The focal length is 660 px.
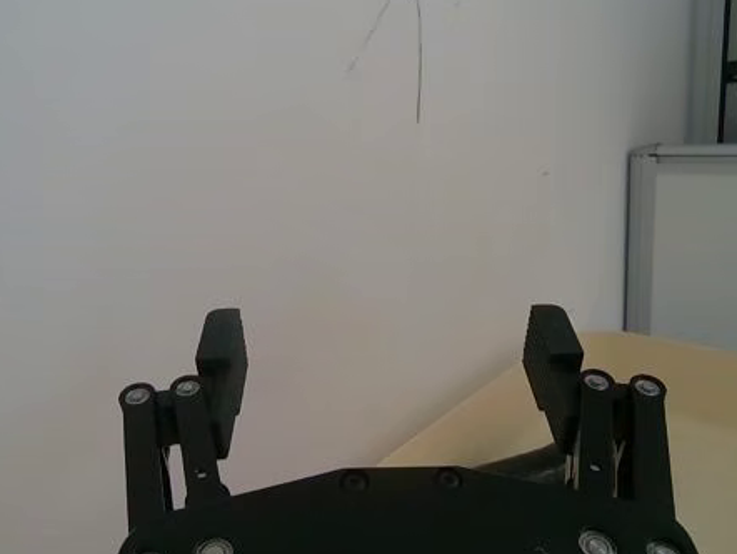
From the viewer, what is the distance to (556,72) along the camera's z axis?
661 mm

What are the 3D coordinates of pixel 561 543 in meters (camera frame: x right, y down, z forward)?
(0.032, 0.044, 0.109)

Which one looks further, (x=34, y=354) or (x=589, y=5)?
(x=589, y=5)

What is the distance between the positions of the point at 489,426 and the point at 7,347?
41.1 cm

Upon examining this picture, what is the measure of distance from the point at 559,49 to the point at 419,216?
0.854 ft

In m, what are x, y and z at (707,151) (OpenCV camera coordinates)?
(0.404, -0.150, 0.782)

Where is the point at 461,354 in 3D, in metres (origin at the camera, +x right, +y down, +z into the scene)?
(0.087, 0.073, 0.622)

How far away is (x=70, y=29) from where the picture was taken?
297mm

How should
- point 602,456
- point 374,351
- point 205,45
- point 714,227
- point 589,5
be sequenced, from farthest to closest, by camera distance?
point 714,227 → point 589,5 → point 374,351 → point 205,45 → point 602,456

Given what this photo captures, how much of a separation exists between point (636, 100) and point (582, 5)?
0.622 ft

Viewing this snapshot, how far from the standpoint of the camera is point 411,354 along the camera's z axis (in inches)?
22.09

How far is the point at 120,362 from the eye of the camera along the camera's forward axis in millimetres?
340

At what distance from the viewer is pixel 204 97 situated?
0.360 meters

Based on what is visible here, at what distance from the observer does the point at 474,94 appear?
56.5cm

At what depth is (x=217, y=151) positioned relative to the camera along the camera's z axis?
37.4cm

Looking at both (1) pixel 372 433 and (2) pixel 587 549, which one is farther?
(1) pixel 372 433

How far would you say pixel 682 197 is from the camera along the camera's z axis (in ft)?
2.663

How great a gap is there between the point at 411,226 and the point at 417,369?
12.7 cm

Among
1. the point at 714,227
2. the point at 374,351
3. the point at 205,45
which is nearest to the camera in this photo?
the point at 205,45

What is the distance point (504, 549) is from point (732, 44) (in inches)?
40.07

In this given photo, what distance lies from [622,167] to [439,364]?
0.397m

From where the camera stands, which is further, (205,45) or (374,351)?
(374,351)

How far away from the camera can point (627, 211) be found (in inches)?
33.55
